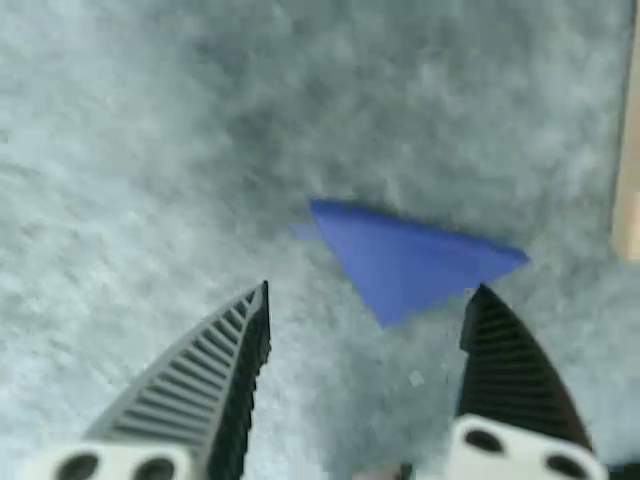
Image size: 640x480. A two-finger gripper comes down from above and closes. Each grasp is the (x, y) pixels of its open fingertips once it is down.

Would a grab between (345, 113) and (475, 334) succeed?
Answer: Yes

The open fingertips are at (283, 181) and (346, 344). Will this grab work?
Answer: No

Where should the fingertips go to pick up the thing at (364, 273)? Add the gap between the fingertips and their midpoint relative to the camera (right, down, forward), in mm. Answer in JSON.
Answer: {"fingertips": [[344, 336], [460, 175]], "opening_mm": 63, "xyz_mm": [23, 6, 134]}

